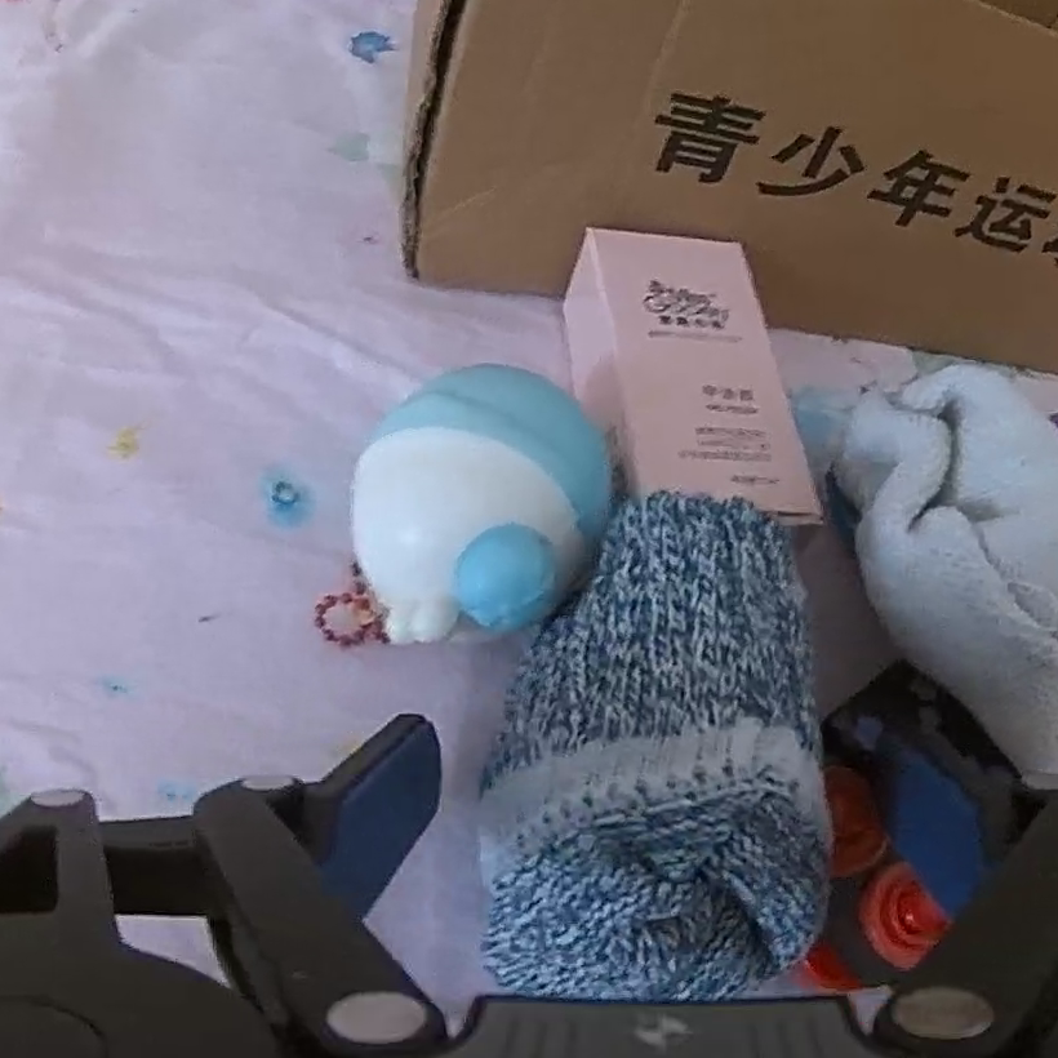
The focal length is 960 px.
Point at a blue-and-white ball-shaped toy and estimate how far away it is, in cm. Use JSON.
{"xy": [480, 497], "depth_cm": 15.1}
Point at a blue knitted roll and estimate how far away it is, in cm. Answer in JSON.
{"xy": [653, 818], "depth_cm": 12.2}
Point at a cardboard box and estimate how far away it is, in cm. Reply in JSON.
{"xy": [782, 14], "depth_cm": 17.4}
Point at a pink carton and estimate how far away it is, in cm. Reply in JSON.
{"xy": [667, 334], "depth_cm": 20.0}
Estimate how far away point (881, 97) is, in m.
0.193
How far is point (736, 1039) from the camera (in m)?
0.057
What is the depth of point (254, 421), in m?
0.191
